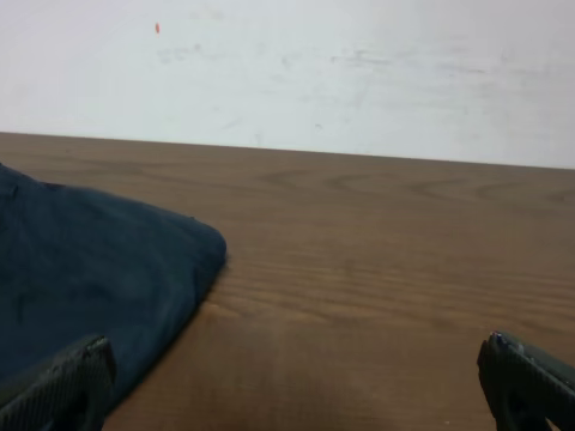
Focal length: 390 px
> Estimate the camera's range to the surface at [246, 258]. Round it.
The camera depth at the surface at [246, 258] is 38 cm.
> Depth ordering question: the surface at [205, 37] in front of the surface at [229, 382] relative to the camera? True or false?
False
> Tell me the distance from the camera to the surface at [169, 202]. Round it.
The image puts the surface at [169, 202] at a depth of 46 cm.
> How far do you reckon the surface at [246, 258] is from the surface at [508, 87]? Round it.
The 3D distance between the surface at [246, 258] and the surface at [508, 87] comes to 45 cm.
> What is the depth value of the surface at [508, 87]? Round it.
The estimated depth of the surface at [508, 87] from the camera is 54 cm.
> Is the surface at [295, 184] less than 78 cm out from the lens? True or false?
True
